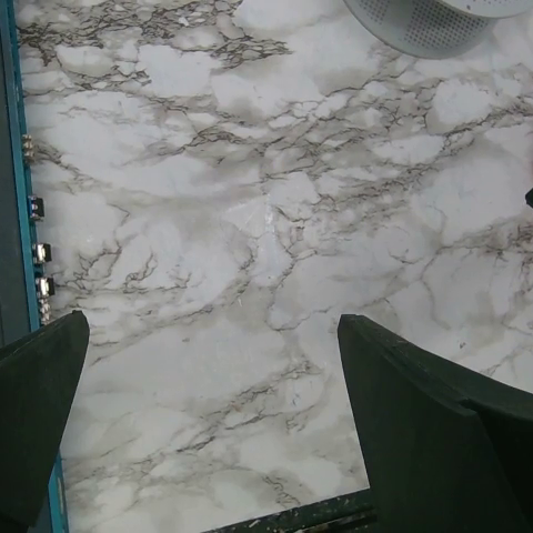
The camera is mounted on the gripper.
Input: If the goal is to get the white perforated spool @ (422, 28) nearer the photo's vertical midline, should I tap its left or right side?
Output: right
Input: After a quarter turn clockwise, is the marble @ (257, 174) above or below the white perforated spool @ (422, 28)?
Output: above
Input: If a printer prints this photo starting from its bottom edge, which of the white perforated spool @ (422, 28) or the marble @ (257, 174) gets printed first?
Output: the marble
